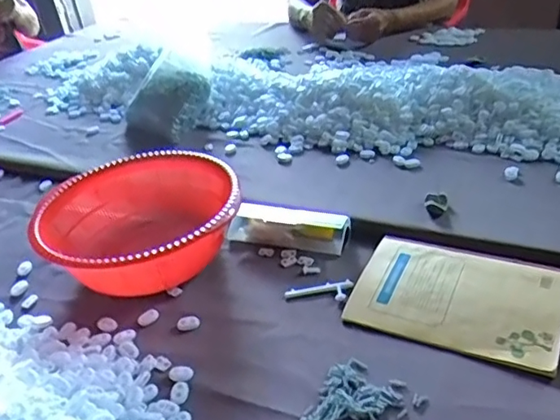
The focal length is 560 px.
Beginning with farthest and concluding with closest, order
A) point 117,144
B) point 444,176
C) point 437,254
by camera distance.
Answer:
1. point 117,144
2. point 444,176
3. point 437,254

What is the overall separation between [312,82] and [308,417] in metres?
0.678

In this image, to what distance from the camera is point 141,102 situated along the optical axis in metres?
1.013

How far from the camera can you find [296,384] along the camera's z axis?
522 mm

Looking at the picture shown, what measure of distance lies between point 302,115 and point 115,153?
331mm

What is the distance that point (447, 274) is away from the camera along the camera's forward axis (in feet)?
1.979

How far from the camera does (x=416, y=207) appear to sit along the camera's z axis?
0.729m

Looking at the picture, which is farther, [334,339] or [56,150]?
[56,150]

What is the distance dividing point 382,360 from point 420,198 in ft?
0.893

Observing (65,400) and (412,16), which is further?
(412,16)

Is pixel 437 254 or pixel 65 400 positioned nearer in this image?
pixel 65 400

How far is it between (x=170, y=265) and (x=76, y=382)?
150 millimetres

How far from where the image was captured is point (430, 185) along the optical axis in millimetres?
743

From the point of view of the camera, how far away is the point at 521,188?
2.397 ft

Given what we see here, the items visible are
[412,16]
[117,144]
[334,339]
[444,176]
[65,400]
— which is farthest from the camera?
[412,16]

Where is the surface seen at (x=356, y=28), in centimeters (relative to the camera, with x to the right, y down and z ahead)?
(18.8, -44.9, 136.3)

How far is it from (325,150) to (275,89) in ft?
0.661

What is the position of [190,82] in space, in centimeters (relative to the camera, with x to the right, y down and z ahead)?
(-15.6, -22.4, 99.0)

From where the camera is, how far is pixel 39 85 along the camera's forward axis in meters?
1.405

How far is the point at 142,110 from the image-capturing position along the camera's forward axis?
3.305 ft

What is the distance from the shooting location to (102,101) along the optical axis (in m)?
1.207

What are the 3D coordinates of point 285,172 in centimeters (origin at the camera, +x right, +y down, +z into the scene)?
(0.9, -5.8, 87.1)

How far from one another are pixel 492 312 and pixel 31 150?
0.866 metres
